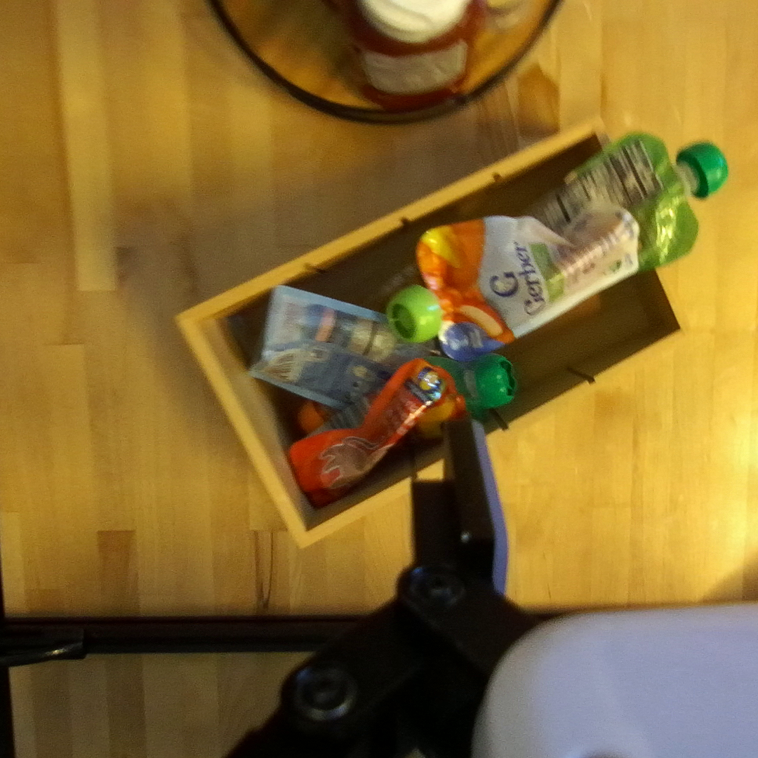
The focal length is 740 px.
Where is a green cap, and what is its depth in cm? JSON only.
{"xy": [700, 156], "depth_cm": 42.2}
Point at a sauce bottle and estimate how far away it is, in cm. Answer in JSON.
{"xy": [415, 35], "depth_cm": 33.9}
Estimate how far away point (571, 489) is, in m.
0.540
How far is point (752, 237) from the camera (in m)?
0.513
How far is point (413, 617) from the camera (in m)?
0.101
